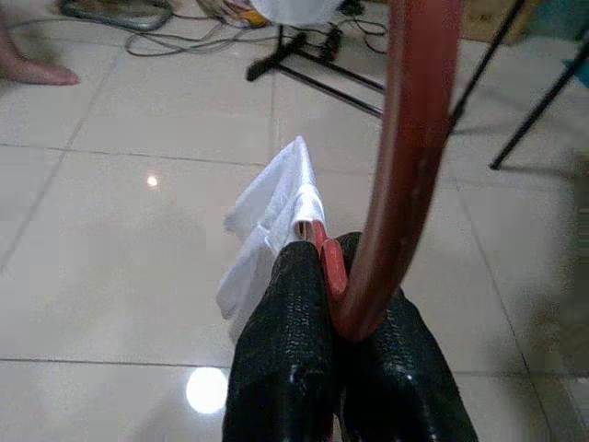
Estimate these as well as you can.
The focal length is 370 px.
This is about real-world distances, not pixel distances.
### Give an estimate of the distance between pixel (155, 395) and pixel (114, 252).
About 13.1 inches, straight-line.

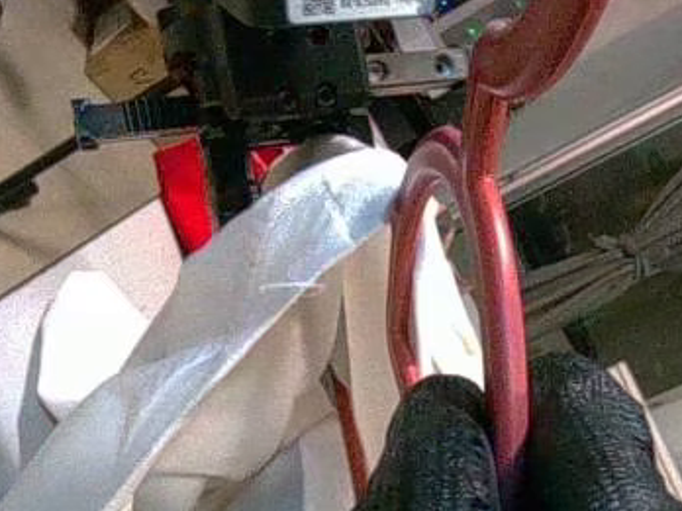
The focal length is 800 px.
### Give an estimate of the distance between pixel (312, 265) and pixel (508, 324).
About 3.2 inches, straight-line.

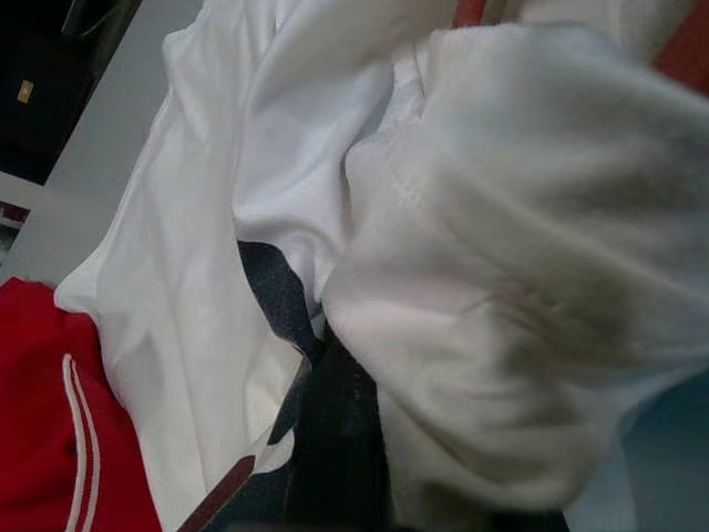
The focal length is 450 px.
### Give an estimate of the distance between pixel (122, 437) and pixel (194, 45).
About 10.9 inches, straight-line.

